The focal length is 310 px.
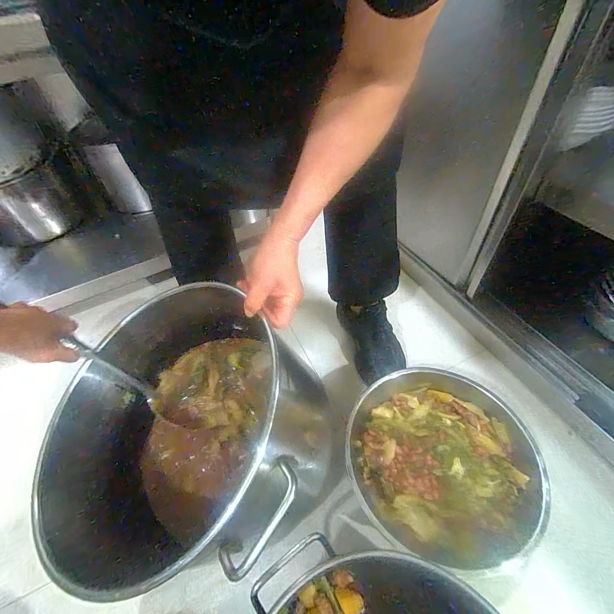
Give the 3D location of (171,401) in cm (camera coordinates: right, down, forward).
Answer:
(-24.7, 17.2, 56.4)

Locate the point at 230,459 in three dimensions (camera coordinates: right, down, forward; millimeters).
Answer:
(-131, 262, 534)

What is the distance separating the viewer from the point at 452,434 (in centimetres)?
50.6

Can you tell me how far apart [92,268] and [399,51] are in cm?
109.3

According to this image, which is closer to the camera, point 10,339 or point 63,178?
point 10,339

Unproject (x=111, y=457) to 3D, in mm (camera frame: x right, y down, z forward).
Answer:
(-311, 239, 493)

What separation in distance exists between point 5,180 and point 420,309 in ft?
3.755

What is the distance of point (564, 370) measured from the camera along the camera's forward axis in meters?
0.598

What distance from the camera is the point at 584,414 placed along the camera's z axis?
56.1 cm

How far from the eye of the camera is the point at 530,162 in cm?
50.3

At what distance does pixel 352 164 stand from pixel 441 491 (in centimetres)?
48.8

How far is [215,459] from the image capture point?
540 mm

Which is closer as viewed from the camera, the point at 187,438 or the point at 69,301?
the point at 187,438

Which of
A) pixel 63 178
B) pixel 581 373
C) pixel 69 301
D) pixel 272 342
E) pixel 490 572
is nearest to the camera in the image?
pixel 272 342

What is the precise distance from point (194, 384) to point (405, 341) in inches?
19.63

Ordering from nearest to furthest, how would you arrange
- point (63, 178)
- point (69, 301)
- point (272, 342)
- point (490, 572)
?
point (272, 342), point (490, 572), point (69, 301), point (63, 178)

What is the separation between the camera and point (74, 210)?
0.957 metres

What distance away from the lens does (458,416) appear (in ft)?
1.823

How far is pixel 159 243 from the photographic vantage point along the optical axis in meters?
1.067

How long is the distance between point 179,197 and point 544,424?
30.17 inches

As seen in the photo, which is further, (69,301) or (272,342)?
(69,301)

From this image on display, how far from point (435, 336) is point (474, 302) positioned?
0.117 meters

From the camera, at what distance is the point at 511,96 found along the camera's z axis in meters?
0.509
